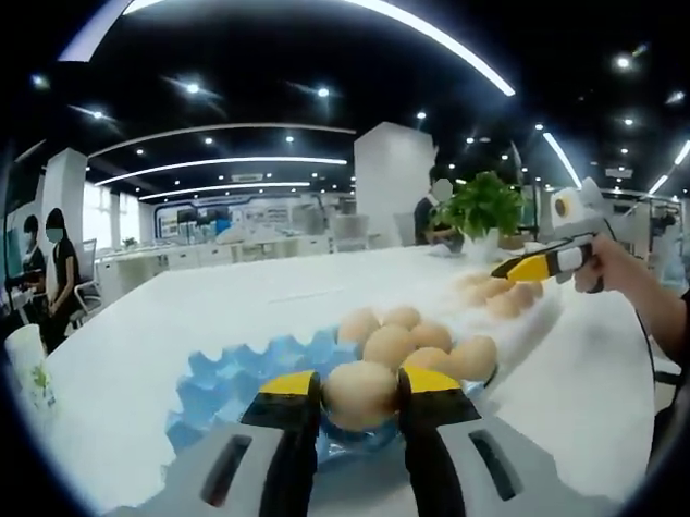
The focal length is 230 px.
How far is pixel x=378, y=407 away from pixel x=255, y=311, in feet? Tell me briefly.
roughly 1.1 feet

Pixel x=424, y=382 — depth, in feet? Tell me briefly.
Around 0.3 feet.

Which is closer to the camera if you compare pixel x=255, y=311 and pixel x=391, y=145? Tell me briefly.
Pixel x=255, y=311 is nearer the lens.

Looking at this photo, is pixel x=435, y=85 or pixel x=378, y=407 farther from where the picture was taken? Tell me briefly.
It would be pixel x=435, y=85.

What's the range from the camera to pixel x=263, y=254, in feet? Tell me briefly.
Looks like 10.9 feet.

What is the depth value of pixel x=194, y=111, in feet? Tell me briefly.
Looks like 8.3 feet.

